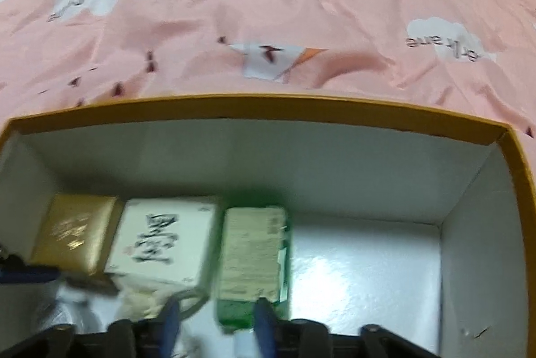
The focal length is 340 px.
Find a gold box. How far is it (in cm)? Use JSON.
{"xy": [75, 233], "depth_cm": 22.4}
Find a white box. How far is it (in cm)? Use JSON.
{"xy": [163, 244], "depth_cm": 22.3}
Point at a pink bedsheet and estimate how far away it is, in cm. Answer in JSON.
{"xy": [268, 14], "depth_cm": 33.5}
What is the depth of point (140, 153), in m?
0.203
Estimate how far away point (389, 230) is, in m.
0.218
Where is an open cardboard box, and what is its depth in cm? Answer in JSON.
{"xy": [491, 211], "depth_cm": 13.4}
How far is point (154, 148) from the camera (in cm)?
19.7
